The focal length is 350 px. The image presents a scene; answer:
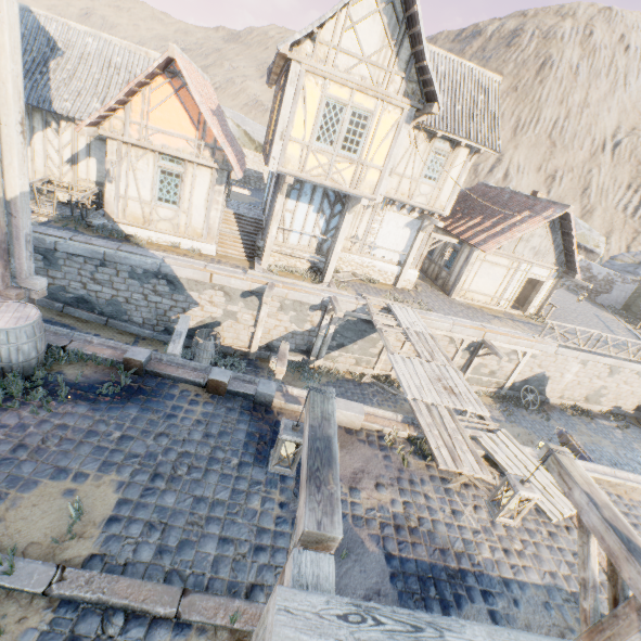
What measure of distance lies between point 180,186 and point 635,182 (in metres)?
70.1

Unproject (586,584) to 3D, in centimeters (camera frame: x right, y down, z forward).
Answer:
(238, 237, 321)

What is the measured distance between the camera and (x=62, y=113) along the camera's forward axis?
12.5 meters

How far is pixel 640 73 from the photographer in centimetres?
6738

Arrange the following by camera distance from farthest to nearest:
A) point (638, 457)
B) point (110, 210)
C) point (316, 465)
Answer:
point (638, 457), point (110, 210), point (316, 465)

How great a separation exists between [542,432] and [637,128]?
244 feet

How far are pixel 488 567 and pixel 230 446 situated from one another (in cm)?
470

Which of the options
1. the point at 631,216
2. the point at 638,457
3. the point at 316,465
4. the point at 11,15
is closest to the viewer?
the point at 316,465

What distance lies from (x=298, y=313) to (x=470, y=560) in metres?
9.77

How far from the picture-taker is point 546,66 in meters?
66.3

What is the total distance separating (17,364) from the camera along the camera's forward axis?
586 cm

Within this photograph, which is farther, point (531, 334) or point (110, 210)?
point (531, 334)

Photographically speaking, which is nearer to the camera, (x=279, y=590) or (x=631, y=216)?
(x=279, y=590)

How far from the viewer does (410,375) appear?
9.86 m

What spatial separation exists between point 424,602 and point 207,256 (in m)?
12.5

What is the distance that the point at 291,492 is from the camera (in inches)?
229

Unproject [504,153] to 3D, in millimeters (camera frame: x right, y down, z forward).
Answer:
(30920, -28114, 58533)

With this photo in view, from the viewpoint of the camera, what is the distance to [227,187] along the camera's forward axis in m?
13.2

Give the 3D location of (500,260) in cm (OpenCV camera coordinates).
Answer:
(946, -315, 1844)

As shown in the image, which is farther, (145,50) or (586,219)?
(586,219)

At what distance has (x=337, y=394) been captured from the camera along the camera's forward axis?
46.1 feet

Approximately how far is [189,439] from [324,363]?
951 cm

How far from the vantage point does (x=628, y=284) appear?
30.8m
